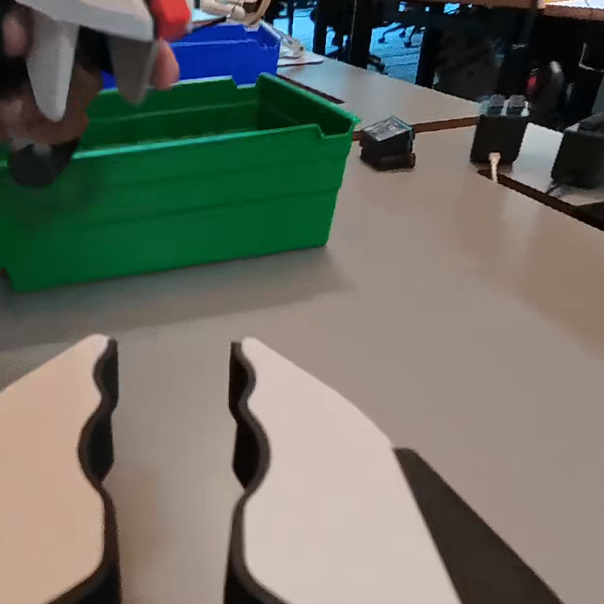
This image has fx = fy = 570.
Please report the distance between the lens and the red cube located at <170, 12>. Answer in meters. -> 0.197
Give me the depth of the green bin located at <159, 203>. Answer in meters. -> 0.427
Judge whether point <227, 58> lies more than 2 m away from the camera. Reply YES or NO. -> NO
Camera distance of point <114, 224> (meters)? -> 0.421
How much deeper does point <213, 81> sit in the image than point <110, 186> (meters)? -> 0.201
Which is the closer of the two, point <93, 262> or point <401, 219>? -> point <93, 262>
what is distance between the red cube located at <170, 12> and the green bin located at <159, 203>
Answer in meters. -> 0.240
